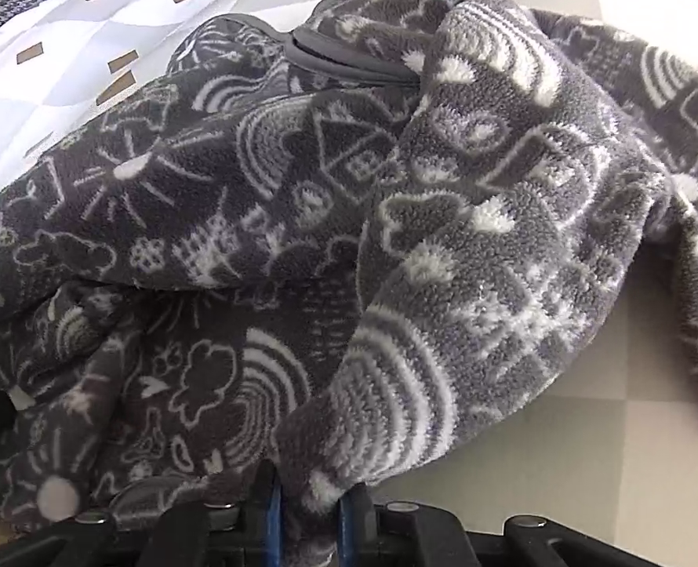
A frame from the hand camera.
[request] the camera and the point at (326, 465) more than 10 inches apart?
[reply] no
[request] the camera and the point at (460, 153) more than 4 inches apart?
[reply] yes
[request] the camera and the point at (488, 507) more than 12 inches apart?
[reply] no
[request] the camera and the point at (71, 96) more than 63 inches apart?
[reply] no
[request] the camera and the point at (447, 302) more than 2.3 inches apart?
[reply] yes
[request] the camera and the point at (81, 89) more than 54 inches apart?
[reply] no
